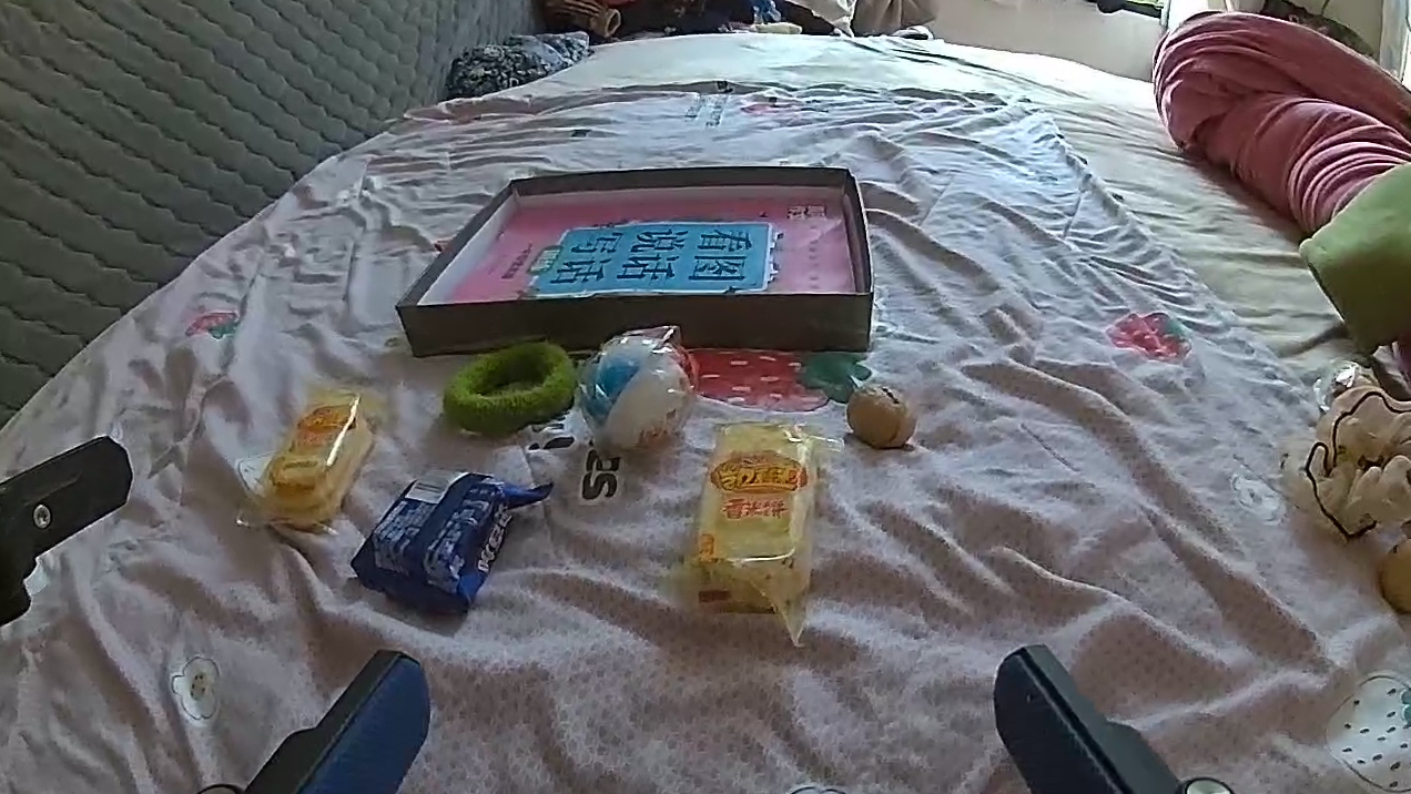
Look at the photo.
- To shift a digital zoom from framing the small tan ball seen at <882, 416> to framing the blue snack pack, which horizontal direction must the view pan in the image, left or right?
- left
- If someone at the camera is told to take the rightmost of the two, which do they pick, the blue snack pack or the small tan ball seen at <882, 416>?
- the small tan ball
